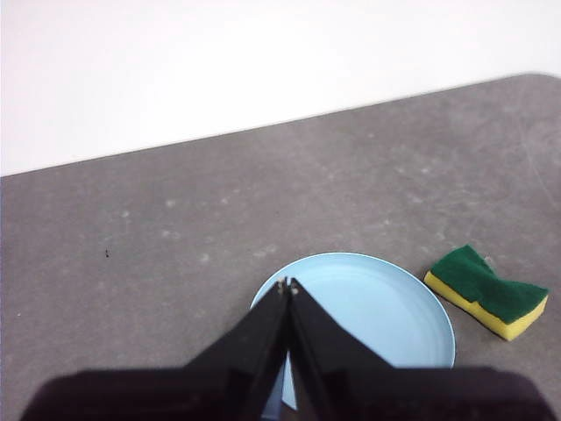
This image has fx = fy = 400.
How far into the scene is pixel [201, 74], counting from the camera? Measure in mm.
Looks like 725 mm.
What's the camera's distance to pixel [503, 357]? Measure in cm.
Looks like 39.4 cm.
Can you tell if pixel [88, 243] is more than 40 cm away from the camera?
Yes.
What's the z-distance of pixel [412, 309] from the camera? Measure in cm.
43.1 cm.
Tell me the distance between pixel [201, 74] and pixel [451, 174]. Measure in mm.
Best guess: 473 mm.
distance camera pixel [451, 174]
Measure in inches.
Around 26.3 in.
